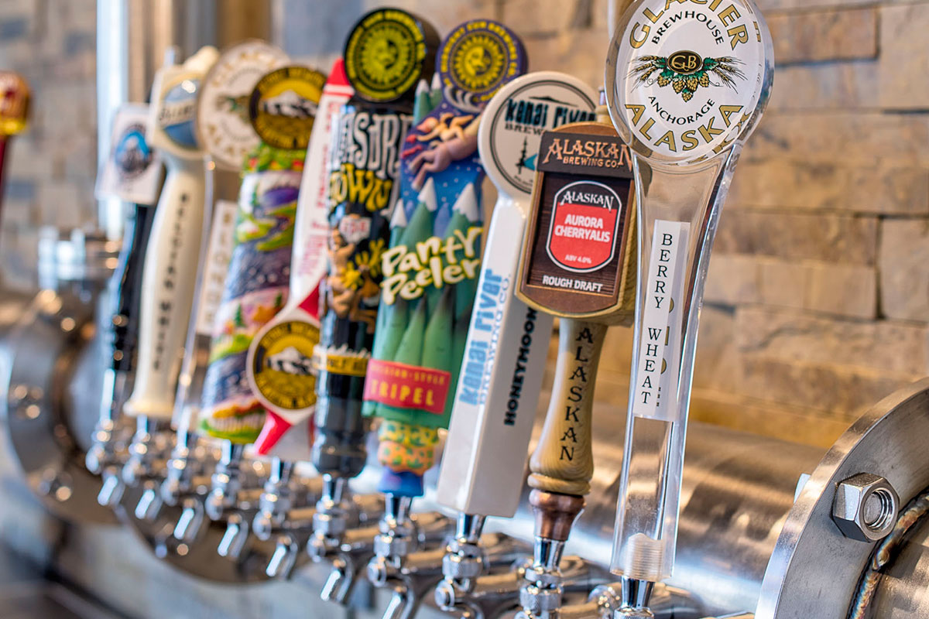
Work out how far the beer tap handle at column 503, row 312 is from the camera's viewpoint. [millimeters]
roughly 911 mm

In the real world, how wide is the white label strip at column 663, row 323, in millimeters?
roughly 20 mm

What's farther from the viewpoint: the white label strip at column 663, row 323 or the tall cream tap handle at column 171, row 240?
the tall cream tap handle

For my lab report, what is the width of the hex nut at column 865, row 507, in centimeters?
roughly 3.5 cm

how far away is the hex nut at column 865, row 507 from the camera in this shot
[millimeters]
roughly 799 mm

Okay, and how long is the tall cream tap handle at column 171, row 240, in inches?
roughly 11.4 in

